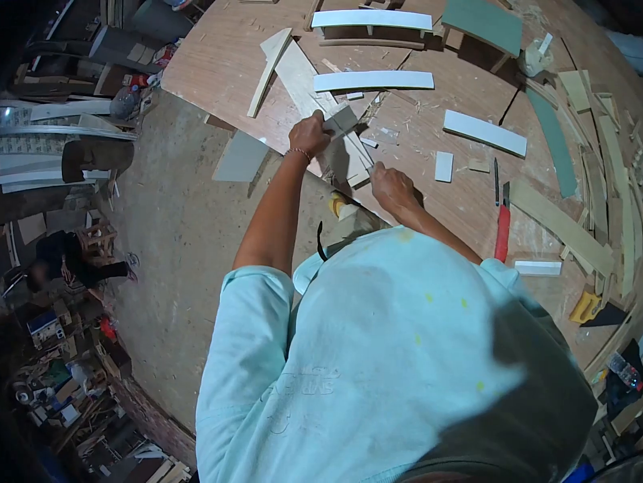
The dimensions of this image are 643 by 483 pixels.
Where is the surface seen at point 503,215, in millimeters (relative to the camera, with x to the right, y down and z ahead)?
(380, -58, 415)

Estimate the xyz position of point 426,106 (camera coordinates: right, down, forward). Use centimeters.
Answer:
(21.7, -29.1, 43.6)

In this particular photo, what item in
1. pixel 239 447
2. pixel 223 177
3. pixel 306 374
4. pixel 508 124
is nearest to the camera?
pixel 239 447

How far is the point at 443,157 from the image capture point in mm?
443

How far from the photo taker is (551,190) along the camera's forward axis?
37.8 cm

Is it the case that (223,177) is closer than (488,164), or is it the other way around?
(488,164)

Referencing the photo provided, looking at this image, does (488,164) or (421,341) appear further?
(488,164)

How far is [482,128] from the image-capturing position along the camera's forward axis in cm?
39.4

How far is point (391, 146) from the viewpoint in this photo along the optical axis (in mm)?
475

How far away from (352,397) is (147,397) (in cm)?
380.8

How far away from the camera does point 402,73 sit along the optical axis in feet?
1.414

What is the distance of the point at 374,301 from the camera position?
0.232 metres

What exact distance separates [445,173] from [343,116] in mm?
236

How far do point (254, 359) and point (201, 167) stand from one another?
1.670 m

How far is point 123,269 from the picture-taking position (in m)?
2.061

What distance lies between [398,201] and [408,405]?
0.325m

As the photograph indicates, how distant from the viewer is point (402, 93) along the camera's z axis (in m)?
0.441

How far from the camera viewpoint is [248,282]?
24.6 centimetres

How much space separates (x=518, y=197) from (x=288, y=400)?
0.570 metres

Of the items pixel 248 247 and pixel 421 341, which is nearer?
pixel 421 341

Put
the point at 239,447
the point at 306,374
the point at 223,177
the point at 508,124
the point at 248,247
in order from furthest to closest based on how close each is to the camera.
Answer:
the point at 223,177 → the point at 508,124 → the point at 248,247 → the point at 306,374 → the point at 239,447

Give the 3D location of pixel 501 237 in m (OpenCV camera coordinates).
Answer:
(0.381, -0.011, 0.425)

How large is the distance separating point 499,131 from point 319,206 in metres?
0.998
